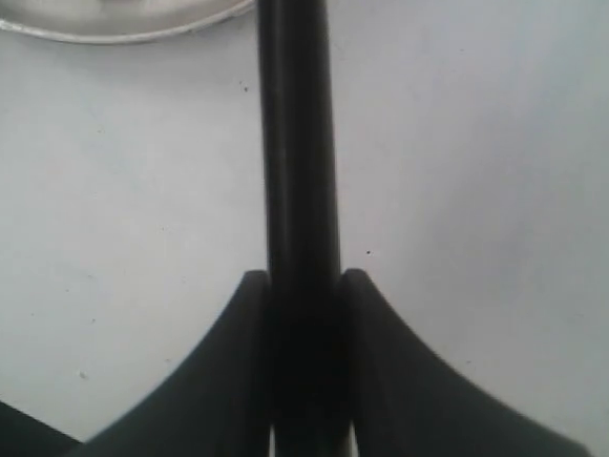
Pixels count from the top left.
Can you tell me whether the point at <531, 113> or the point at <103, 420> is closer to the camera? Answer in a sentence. The point at <531, 113> sits closer.
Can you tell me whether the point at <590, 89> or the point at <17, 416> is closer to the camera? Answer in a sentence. The point at <590, 89> sits closer.
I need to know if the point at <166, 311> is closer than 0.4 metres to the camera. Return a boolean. True
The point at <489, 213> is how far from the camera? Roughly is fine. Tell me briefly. 0.23 metres from the camera.
